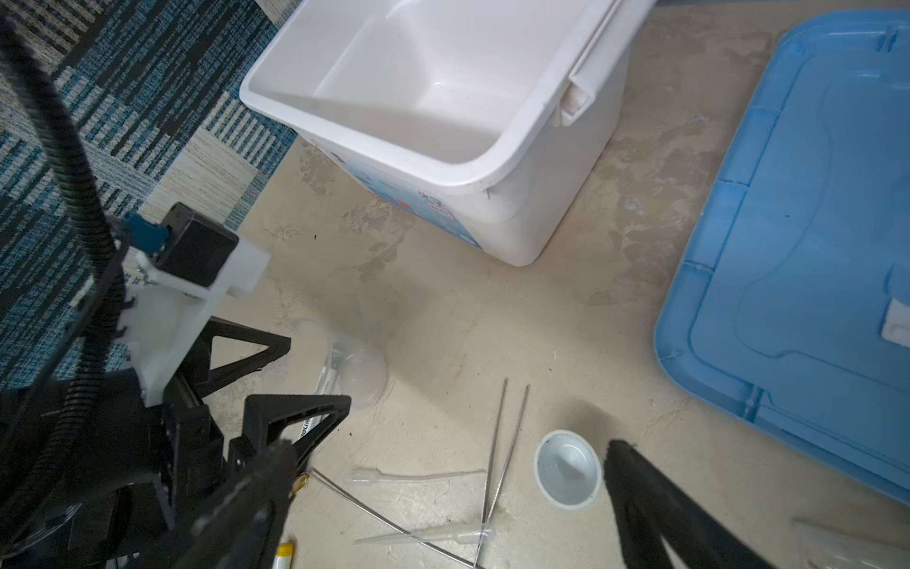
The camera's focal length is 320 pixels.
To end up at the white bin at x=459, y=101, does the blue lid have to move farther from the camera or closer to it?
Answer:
farther
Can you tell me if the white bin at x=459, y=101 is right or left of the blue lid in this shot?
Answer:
left
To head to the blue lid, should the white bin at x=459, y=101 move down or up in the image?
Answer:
down
